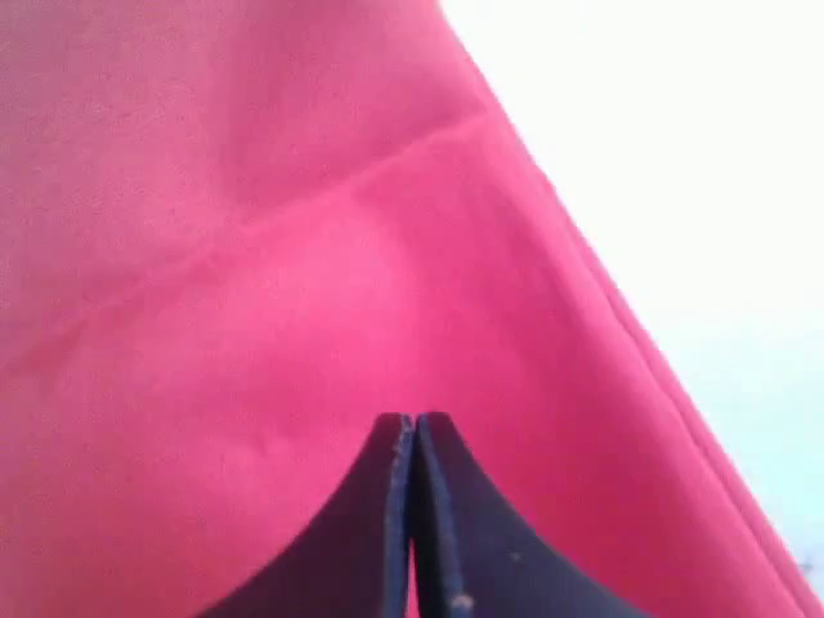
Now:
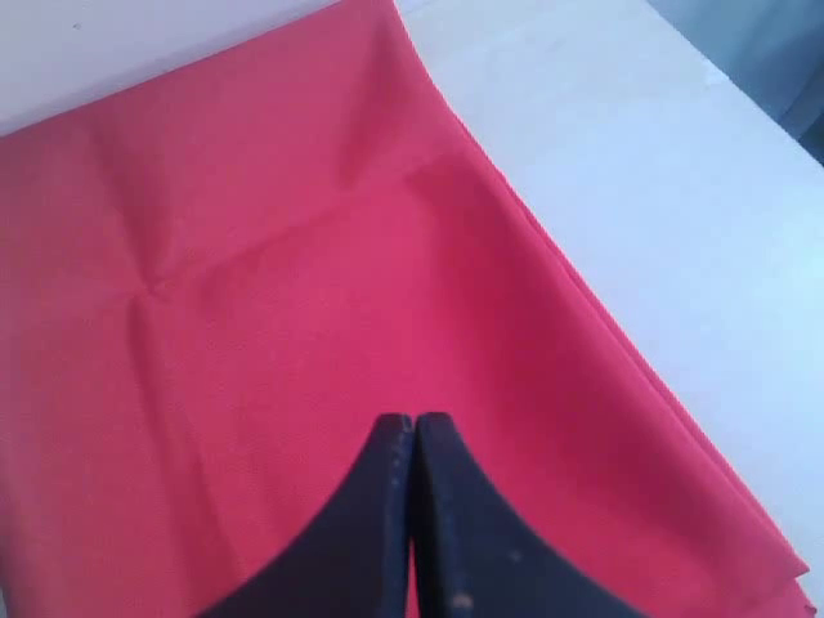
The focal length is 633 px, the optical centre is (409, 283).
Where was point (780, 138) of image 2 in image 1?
out of view
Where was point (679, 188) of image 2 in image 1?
out of view
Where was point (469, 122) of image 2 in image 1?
out of view
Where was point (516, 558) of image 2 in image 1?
on the gripper
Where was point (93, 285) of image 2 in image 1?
out of view
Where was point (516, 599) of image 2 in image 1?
on the gripper
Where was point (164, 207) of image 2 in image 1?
out of view
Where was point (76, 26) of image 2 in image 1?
out of view
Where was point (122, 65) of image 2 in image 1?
out of view
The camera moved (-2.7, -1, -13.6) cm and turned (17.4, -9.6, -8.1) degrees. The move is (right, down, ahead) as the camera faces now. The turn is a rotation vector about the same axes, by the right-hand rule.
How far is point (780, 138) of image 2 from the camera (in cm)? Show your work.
In image 1: out of view, so can't triangulate
Depth ~ 37.6 cm
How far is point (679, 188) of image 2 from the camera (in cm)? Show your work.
In image 1: out of view, so can't triangulate
Depth ~ 36.2 cm
